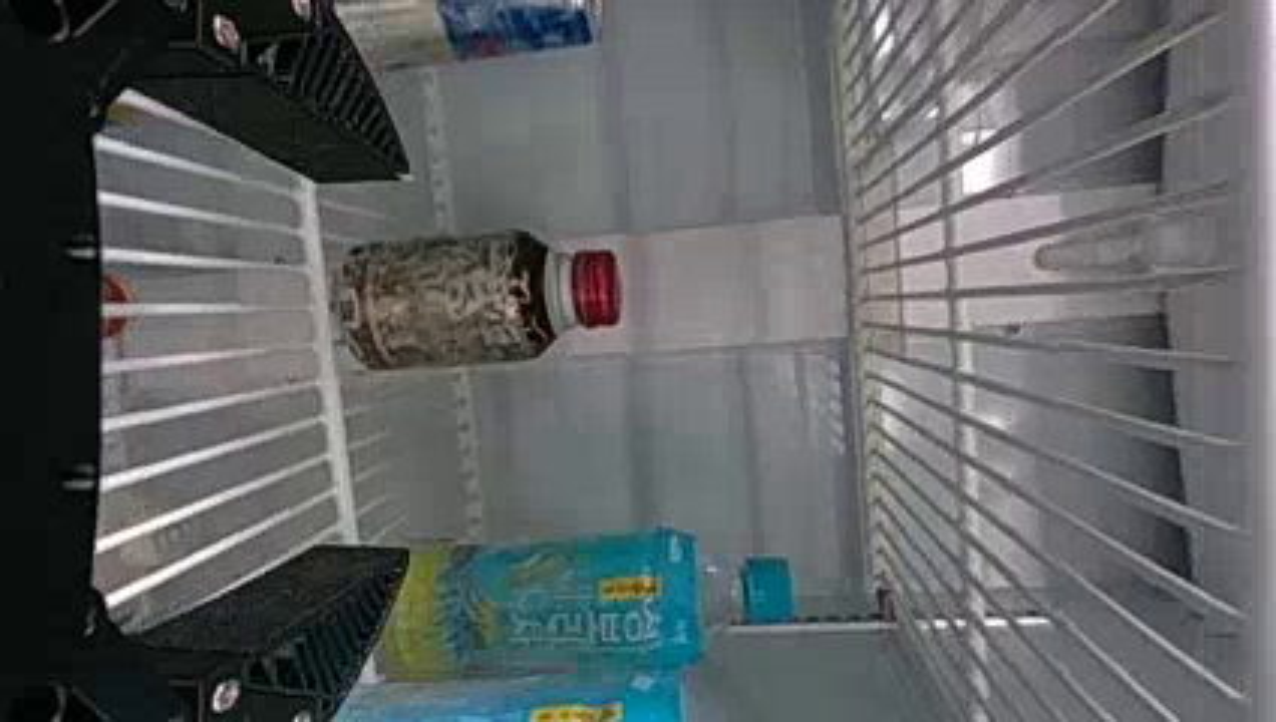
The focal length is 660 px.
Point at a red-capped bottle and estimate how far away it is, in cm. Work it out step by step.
Pixel: (443, 302)
Opposite edges: (336, 310), (618, 287)
Span in the image = sqrt((618 - 336)^2 + (310 - 287)^2) = 283 px
Physical span ≈ 13.2 cm
Depth = focal length * physical span / span in the image = 660 * 13.2 / 283 = 30.8 cm
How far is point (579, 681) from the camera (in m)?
0.191
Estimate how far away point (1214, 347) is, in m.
0.377
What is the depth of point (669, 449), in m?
0.480
